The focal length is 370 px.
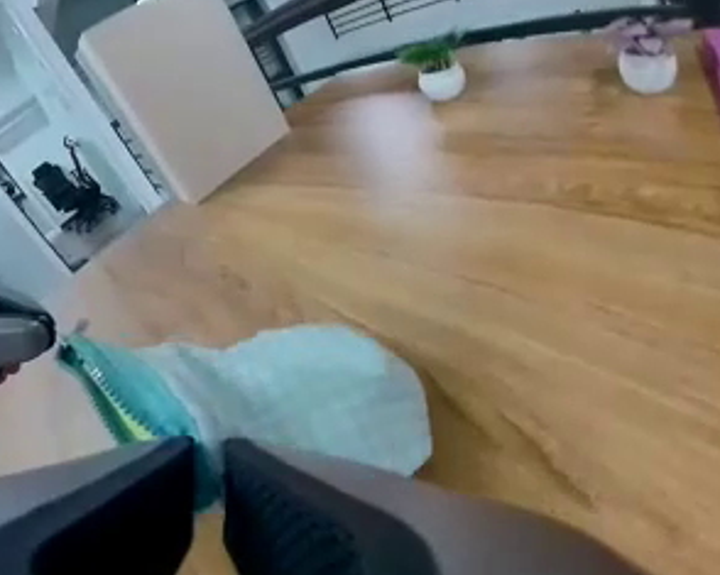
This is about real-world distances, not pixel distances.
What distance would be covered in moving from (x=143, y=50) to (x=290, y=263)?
15.66 inches

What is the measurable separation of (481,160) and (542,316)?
192 mm

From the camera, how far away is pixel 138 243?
51.5cm

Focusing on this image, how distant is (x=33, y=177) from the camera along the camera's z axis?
332.6 cm

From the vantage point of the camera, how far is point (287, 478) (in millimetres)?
84

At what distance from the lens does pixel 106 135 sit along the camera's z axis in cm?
224.4

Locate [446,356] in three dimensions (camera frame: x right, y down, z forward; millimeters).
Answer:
(51, 39, 227)

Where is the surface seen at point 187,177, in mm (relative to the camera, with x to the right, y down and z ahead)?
(-261, -174, 517)

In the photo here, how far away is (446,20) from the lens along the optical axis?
5.010 metres

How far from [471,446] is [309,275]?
18.6cm

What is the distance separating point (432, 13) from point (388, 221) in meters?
6.359

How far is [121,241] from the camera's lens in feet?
1.801

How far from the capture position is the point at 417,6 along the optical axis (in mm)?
5080

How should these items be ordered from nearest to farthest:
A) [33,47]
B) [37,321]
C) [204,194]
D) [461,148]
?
1. [37,321]
2. [461,148]
3. [204,194]
4. [33,47]

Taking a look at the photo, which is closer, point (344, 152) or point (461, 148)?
point (461, 148)

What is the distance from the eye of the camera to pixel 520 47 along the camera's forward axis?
21.71 inches

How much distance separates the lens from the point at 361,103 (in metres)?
0.615

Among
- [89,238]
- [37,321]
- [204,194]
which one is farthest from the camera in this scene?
[89,238]

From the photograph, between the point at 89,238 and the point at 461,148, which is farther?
the point at 89,238

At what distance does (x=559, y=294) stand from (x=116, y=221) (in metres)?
4.253

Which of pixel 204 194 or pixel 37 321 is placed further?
pixel 204 194

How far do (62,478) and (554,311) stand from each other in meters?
0.243

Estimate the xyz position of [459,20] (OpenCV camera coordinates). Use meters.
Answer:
(1.701, -3.755, 4.912)
